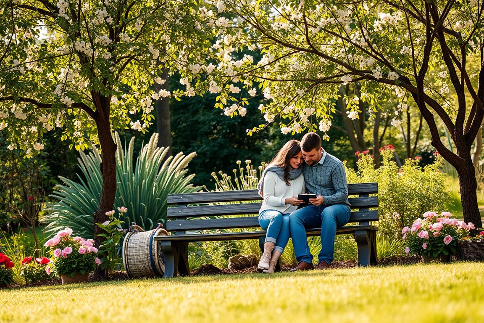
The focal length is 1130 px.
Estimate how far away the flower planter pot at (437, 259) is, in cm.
1265.6
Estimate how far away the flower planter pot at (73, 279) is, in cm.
1370.3
